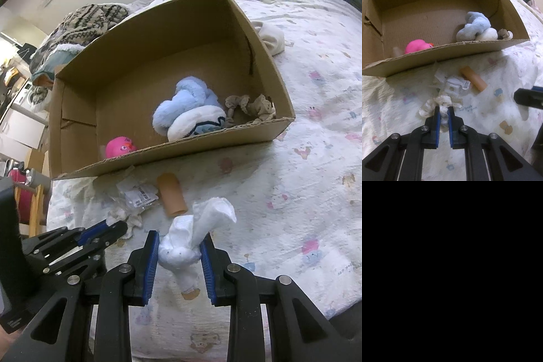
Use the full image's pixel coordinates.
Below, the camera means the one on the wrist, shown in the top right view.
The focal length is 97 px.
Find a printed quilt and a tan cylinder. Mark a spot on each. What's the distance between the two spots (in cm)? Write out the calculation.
Printed quilt: pixel (374, 102), depth ~ 12.7 cm
Tan cylinder: pixel (474, 78), depth ~ 15.0 cm
Offset across the image ~ 16.6 cm
Depth offset = 15.0 - 12.7 = 2.3 cm
Straight-line distance = sqrt(offset across the image**2 + depth offset**2) = sqrt(16.6**2 + 2.3**2) = 16.8 cm
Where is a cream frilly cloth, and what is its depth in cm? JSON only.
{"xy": [443, 102], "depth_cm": 11.8}
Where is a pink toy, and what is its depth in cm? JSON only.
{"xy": [416, 48], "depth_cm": 13.4}
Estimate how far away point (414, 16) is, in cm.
17.1
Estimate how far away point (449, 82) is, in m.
0.12
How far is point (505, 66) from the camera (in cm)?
17.3
